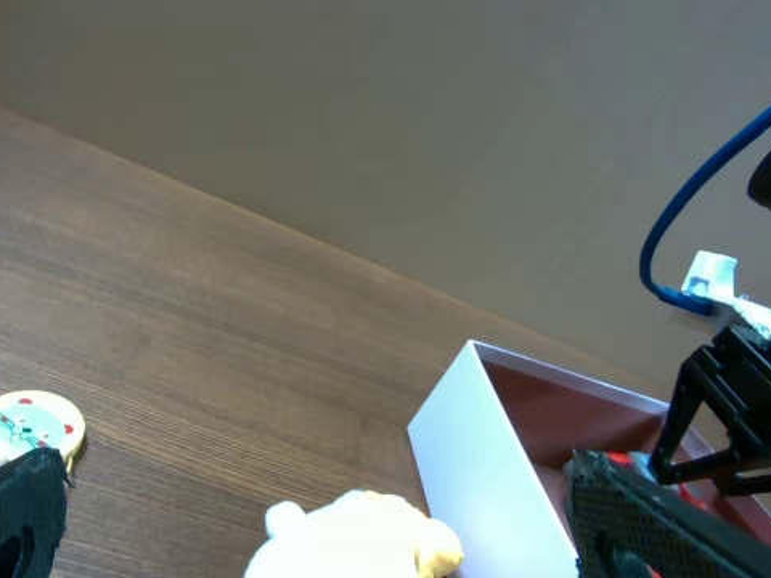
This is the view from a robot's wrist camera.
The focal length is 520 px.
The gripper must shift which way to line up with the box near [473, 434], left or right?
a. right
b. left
a
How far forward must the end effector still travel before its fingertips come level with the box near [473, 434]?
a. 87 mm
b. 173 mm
b
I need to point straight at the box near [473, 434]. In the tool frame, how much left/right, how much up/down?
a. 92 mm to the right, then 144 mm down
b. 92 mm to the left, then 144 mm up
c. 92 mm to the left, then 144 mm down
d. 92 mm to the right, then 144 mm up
a
